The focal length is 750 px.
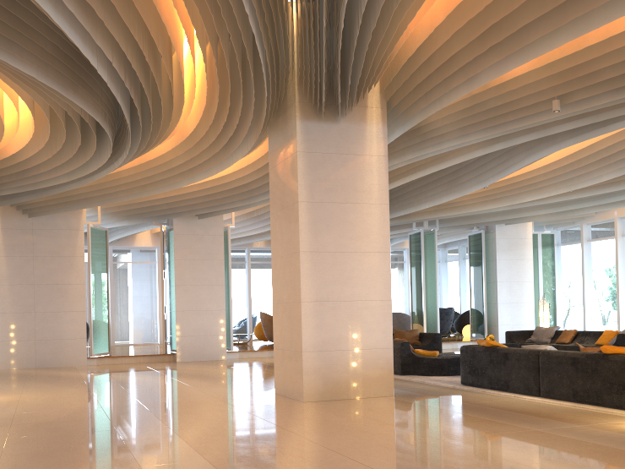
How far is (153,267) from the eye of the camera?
25808 millimetres

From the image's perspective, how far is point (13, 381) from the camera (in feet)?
44.6

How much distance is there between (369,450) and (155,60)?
202 inches

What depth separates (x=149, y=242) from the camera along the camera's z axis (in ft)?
83.1

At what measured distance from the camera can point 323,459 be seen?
551cm

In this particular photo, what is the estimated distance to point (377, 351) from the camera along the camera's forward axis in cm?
956

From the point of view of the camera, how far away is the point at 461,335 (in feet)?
84.1

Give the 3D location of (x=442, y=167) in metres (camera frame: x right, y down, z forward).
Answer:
(2.22, -1.12, 12.86)

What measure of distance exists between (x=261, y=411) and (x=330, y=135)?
11.8 feet

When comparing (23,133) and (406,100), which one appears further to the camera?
(23,133)

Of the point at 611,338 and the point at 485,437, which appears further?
the point at 611,338

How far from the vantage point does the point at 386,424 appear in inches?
282

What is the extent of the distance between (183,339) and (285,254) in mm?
9080

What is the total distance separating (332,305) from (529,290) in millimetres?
13790

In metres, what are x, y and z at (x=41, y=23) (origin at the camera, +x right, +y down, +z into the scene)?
(-2.58, -2.00, 7.39)

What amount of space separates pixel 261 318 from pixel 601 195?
9995 mm

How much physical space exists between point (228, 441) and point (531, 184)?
11.7m

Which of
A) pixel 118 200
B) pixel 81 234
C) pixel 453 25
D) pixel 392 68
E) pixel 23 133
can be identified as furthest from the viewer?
pixel 81 234

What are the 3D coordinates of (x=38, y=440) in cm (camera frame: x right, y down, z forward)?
(-252, 189, 675)

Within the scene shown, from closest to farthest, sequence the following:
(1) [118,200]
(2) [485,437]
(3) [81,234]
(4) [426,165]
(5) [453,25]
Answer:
(2) [485,437]
(5) [453,25]
(4) [426,165]
(1) [118,200]
(3) [81,234]

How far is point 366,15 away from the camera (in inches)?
297

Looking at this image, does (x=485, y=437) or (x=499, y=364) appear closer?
(x=485, y=437)

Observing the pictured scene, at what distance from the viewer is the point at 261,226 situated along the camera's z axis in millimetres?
21200
